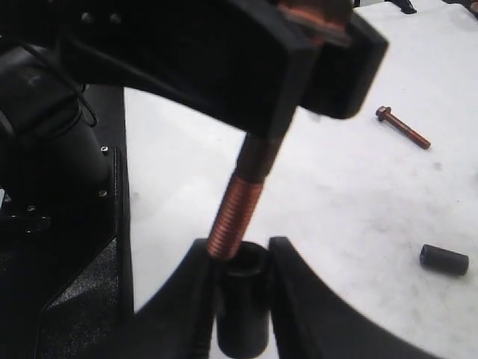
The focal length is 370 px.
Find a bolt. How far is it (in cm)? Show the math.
Position in the image: (384, 112)
Opposite edges: (377, 109), (429, 143)
Size in the image = √((429 - 377)² + (143 - 109)²) = 62 px
Real size ≈ 7.2 cm
Depth = focal length × real size / size in the image = 370 × 7.2 / 62 = 43.0 cm
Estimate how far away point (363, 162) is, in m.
0.413
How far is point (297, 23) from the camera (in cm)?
8.3
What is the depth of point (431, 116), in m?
0.461
